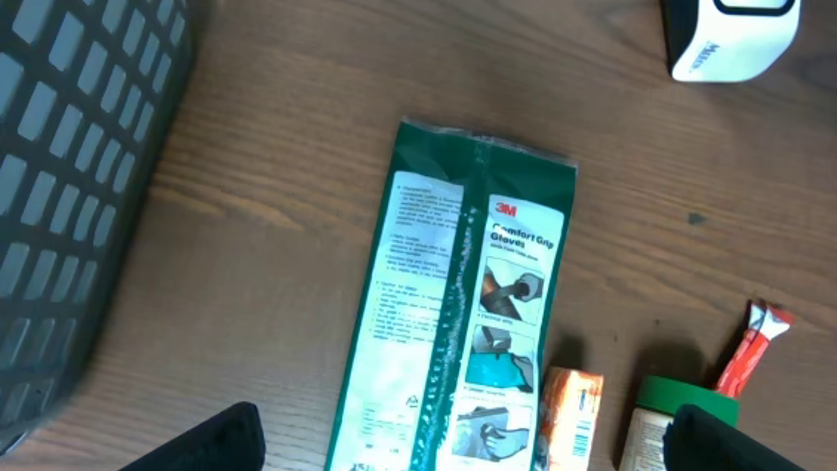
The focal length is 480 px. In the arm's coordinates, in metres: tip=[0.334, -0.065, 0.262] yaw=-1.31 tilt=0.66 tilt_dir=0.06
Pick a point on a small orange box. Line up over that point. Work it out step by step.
Small orange box: pixel (571, 385)
Where the gripper would land: (406, 376)
Offset right in the image ≈ 0.110 m
Offset up in the image ≈ -0.006 m
Image right, in the arm's axes = (cos(yaw), sin(yaw)) = (cos(-1.31), sin(-1.31)) = (0.258, -0.966)
Image up, in the arm's axes = (-sin(yaw), cos(yaw)) = (0.966, 0.258)
Move = offset right × image right + offset up × image up = 0.110 × (0.258, -0.966) + (-0.006) × (0.966, 0.258) = (0.023, -0.108) m
Target = tip + move = (0.334, -0.065) + (0.023, -0.108) = (0.357, -0.173) m
Distance to move = √(0.023² + (-0.108)²) = 0.110 m
Lined up before the move (within 0.02 m)? 0.110 ≥ 0.02, so no
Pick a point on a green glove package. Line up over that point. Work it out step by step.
Green glove package: pixel (430, 459)
Where the gripper would land: (406, 376)
Offset right in the image ≈ 0.018 m
Offset up in the image ≈ -0.053 m
Image right, in the arm's axes = (cos(yaw), sin(yaw)) = (cos(-1.31), sin(-1.31)) = (0.258, -0.966)
Image up, in the arm's axes = (-sin(yaw), cos(yaw)) = (0.966, 0.258)
Move = offset right × image right + offset up × image up = 0.018 × (0.258, -0.966) + (-0.053) × (0.966, 0.258) = (-0.047, -0.031) m
Target = tip + move = (0.334, -0.065) + (-0.047, -0.031) = (0.287, -0.096) m
Distance to move = √((-0.047)² + (-0.031)²) = 0.056 m
Lined up before the move (within 0.02 m)? 0.056 ≥ 0.02, so no
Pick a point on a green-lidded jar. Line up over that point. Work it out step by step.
Green-lidded jar: pixel (667, 394)
Where the gripper would land: (406, 376)
Offset right in the image ≈ 0.189 m
Offset up in the image ≈ -0.014 m
Image right, in the arm's axes = (cos(yaw), sin(yaw)) = (cos(-1.31), sin(-1.31)) = (0.258, -0.966)
Image up, in the arm's axes = (-sin(yaw), cos(yaw)) = (0.966, 0.258)
Move = offset right × image right + offset up × image up = 0.189 × (0.258, -0.966) + (-0.014) × (0.966, 0.258) = (0.035, -0.186) m
Target = tip + move = (0.334, -0.065) + (0.035, -0.186) = (0.369, -0.251) m
Distance to move = √(0.035² + (-0.186)²) = 0.189 m
Lined up before the move (within 0.02 m)? 0.189 ≥ 0.02, so no
